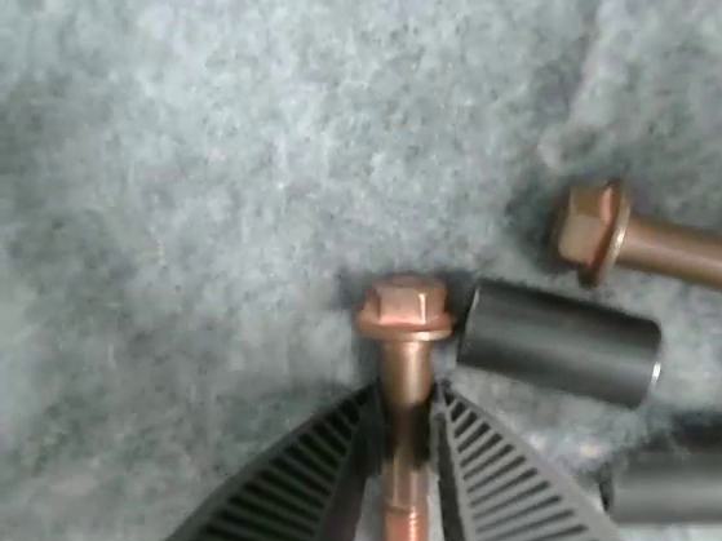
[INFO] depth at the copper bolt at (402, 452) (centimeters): 11.1
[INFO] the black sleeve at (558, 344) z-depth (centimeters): 10.2
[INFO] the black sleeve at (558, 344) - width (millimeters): 17
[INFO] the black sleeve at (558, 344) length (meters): 0.034
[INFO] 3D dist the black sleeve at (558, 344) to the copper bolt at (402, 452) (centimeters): 3.6
